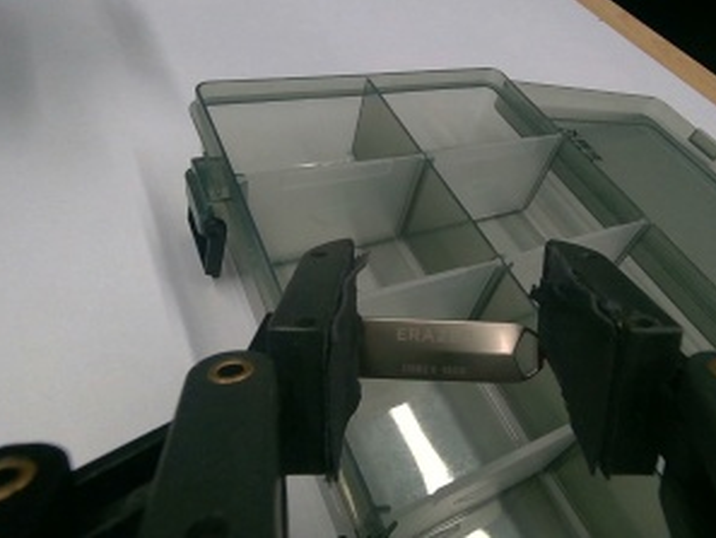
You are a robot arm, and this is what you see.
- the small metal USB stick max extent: 1.2 inches
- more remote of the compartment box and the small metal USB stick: the compartment box
